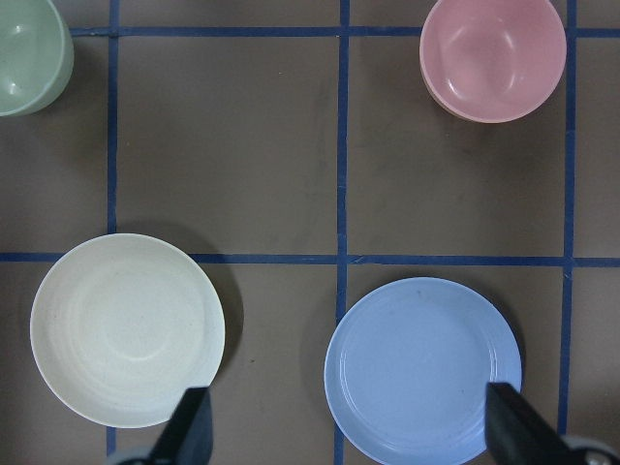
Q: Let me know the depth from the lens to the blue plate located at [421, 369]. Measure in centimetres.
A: Around 48.0 centimeters.
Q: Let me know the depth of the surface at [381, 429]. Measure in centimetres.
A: Around 48.0 centimeters.
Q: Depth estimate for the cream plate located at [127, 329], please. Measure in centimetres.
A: Around 47.7 centimeters.
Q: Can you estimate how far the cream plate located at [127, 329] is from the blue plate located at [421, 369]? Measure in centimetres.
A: Around 31.6 centimeters.
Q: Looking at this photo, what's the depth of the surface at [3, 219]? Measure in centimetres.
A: Around 48.7 centimeters.
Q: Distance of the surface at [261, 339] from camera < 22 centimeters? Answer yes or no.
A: No.
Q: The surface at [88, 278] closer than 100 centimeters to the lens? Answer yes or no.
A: Yes.
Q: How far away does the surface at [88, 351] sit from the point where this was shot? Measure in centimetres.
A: Around 47.7 centimeters.
